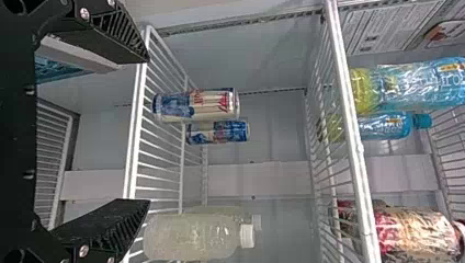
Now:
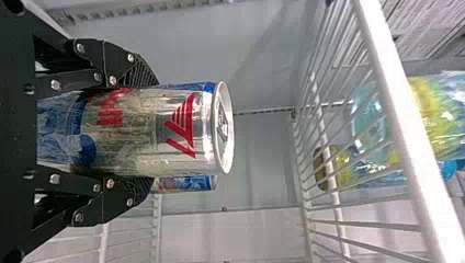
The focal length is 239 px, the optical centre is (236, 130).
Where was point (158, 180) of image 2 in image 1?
[213, 133]
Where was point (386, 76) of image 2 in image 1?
[338, 70]
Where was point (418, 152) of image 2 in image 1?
[347, 104]
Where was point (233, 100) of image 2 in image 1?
[260, 81]
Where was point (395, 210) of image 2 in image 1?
[379, 163]
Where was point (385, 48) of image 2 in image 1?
[340, 56]
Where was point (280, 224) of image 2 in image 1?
[293, 171]
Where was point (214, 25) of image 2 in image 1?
[251, 34]
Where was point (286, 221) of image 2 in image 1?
[298, 170]
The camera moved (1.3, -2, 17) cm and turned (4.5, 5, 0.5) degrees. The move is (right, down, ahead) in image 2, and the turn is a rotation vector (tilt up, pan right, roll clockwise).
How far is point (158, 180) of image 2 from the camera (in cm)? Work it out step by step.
Same point in image 1: (213, 133)
Lens distortion: small
Without the rotation = (213, 133) rotated by (-4.5, -5, -0.5) degrees = (192, 152)
Parallax in x = 192 - 158 = 34 px
Pixels from centre = 192 - 236 = -44 px
Depth = (focal length · move right - pixels from centre · move ahead) / parallax = (239 · 1.3 - (-44) · 17) / 34 = (310.7 - (-748)) / 34 = 1058.7 / 34 = 31.1 cm
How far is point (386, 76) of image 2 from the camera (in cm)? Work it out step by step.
Same point in image 1: (338, 70)
Lens distortion: small
Without the rotation = (338, 70) rotated by (-4.5, -5, -0.5) degrees = (312, 90)
Parallax in x = 312 - 386 = -74 px
Pixels from centre = 312 - 236 = 76 px
Depth = (focal length · move right - pixels from centre · move ahead) / parallax = (239 · 1.3 - 76 · 17) / (-74) = (310.7 - 1292) / (-74) = -981.3 / (-74) = 13.3 cm
